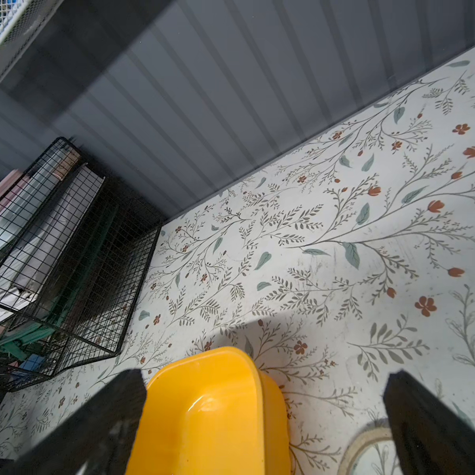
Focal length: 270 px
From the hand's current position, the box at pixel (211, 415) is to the left.
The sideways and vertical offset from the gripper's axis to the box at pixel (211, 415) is 6.2 cm left and 21.0 cm down.
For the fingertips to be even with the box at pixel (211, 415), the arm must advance 11.5 cm.
